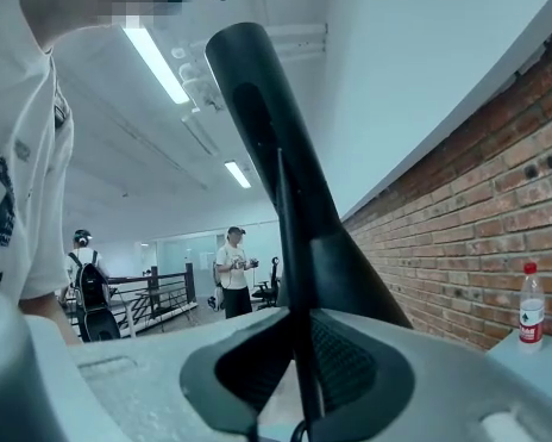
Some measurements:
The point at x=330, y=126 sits 60.1 inches from the camera.
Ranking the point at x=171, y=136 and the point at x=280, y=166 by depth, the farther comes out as the point at x=171, y=136.
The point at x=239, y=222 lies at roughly 194.1 inches from the camera.
